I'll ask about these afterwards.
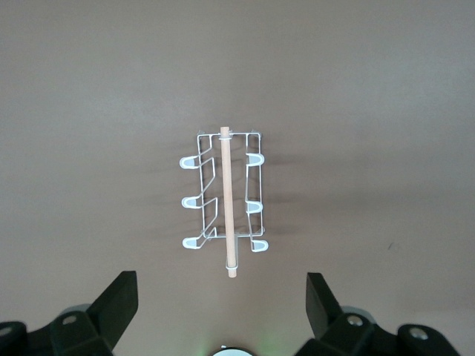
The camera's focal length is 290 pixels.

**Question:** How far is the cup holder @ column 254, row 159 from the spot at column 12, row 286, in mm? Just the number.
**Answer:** 652

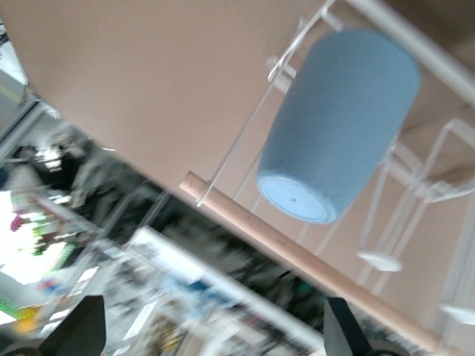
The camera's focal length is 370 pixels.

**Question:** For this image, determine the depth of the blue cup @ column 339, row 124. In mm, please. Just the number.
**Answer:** 203

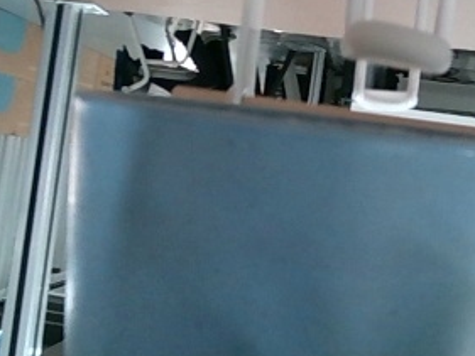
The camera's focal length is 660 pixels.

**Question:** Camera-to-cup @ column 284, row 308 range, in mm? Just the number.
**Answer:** 90

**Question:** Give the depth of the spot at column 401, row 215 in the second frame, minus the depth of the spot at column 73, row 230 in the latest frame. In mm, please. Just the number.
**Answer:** 387

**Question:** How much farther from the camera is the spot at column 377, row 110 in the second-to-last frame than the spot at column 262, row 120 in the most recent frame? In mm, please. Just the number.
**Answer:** 123

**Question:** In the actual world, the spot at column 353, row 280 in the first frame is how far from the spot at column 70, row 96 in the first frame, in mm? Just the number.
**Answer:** 747

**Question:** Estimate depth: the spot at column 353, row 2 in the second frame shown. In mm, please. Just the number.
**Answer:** 266

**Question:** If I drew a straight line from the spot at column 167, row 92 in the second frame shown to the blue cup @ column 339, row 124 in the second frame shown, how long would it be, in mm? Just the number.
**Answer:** 375

